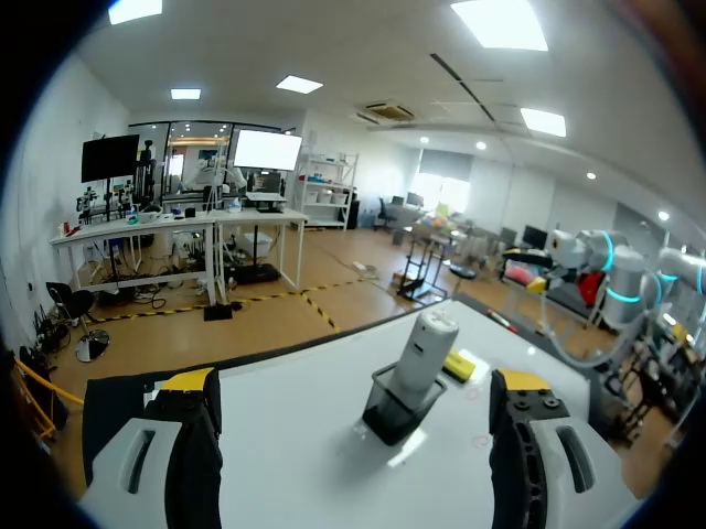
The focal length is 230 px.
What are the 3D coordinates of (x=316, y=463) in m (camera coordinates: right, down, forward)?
(-0.054, 0.243, 0.220)

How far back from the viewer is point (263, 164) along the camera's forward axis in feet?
6.112

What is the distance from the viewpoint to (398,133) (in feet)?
15.192

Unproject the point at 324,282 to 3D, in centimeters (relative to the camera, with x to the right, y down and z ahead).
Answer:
(-36.6, 11.1, 253.5)

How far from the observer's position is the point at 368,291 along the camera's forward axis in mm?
2530

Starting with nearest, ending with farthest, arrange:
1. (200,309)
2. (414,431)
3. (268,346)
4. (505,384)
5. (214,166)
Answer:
1. (505,384)
2. (414,431)
3. (268,346)
4. (200,309)
5. (214,166)

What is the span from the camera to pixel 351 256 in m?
3.551

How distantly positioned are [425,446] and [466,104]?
363.7cm

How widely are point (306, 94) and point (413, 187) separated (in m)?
3.408

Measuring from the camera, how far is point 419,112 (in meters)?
3.267

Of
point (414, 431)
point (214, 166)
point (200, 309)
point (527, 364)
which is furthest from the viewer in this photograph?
point (214, 166)

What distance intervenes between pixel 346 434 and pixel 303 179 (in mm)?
4632

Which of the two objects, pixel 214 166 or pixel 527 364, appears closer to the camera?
pixel 527 364

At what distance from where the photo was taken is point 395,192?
582.0cm

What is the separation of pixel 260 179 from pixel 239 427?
218.7 cm

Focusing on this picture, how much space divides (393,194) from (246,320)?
511.6 cm

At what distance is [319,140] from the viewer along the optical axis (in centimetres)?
433.6

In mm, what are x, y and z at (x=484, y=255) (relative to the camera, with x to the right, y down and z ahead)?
(1960, -271, 3250)

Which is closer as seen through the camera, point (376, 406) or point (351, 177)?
point (376, 406)

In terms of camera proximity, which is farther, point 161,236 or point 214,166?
point 161,236

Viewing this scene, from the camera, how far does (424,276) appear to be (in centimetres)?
293.8

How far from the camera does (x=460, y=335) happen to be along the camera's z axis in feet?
1.867

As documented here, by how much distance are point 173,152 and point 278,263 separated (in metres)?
4.335
